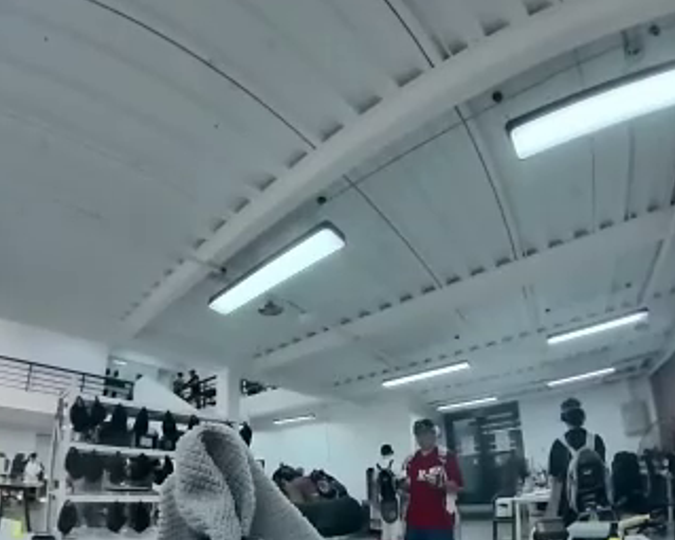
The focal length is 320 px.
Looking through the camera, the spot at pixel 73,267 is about 219.9 cm away.
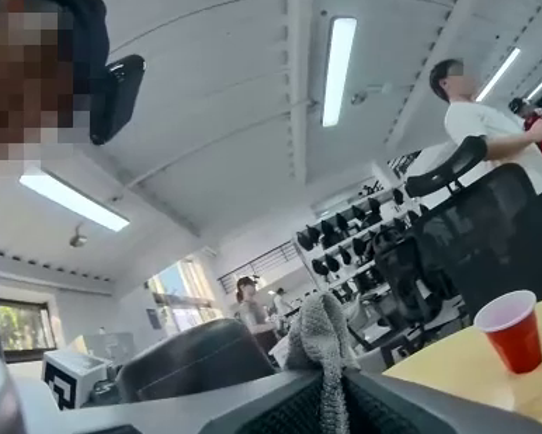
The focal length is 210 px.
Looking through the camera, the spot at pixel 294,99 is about 224.8 cm away.
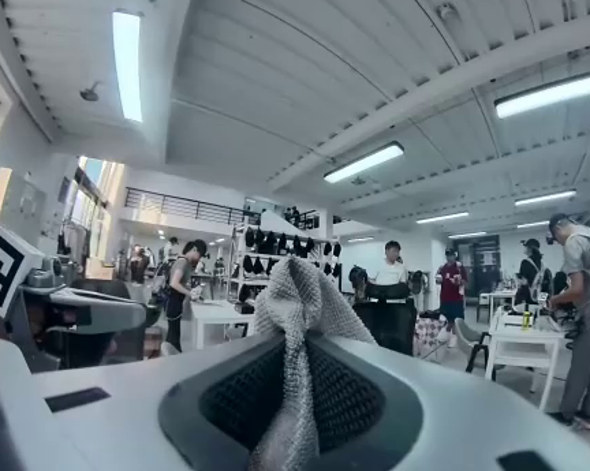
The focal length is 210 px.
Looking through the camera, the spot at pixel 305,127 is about 236.7 cm away.
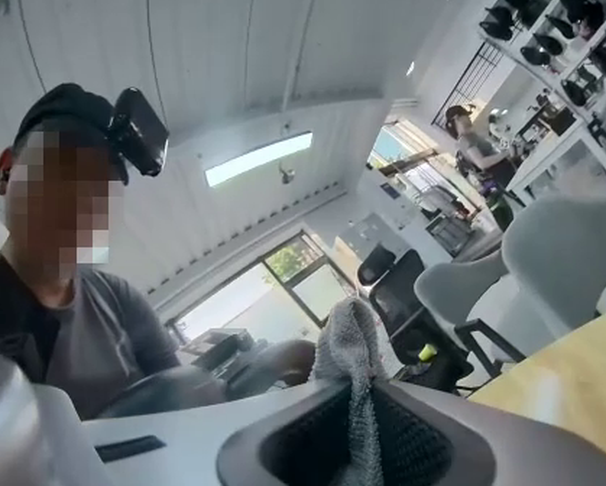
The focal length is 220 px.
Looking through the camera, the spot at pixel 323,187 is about 408.5 cm away.
